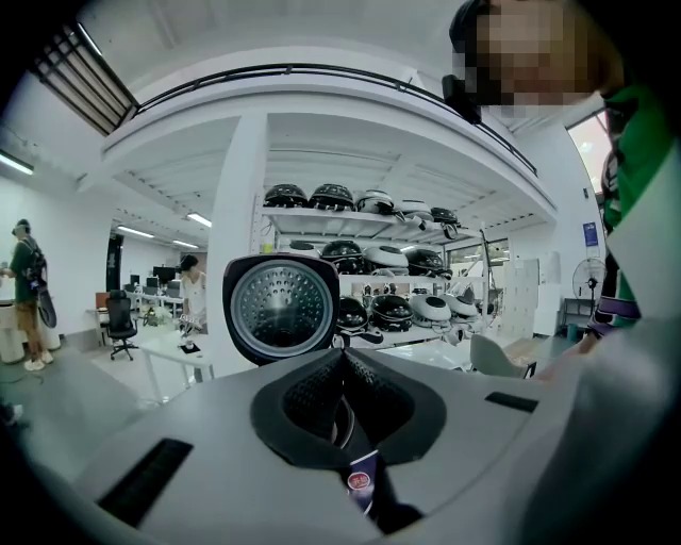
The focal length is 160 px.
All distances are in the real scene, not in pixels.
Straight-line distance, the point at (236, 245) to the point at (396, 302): 118cm.
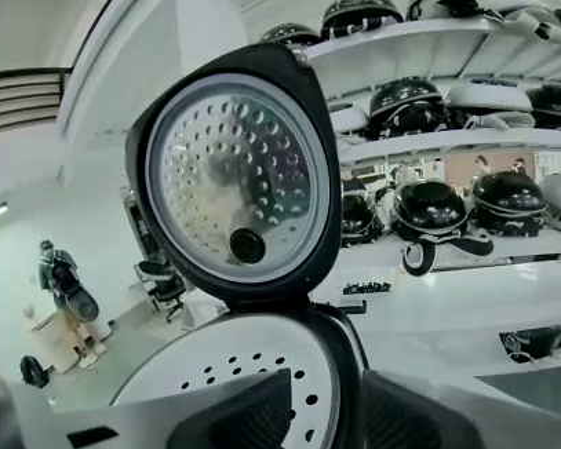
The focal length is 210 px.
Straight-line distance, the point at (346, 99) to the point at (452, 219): 97cm.
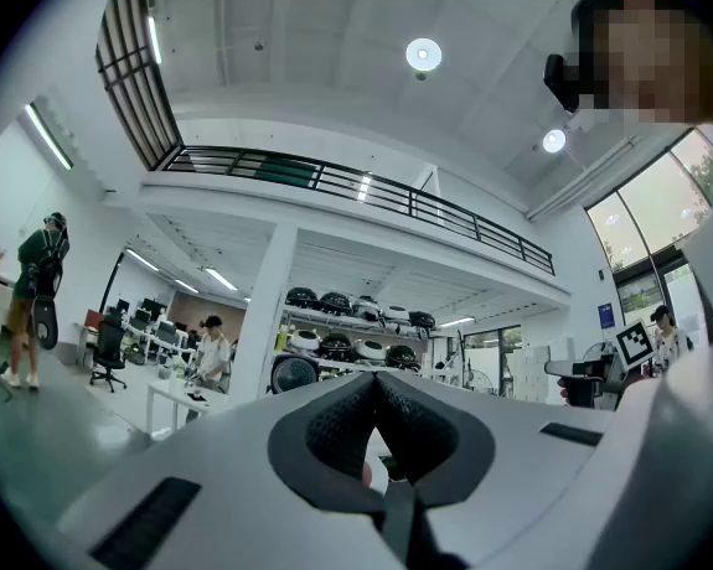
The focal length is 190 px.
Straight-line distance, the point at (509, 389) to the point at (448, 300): 320cm.
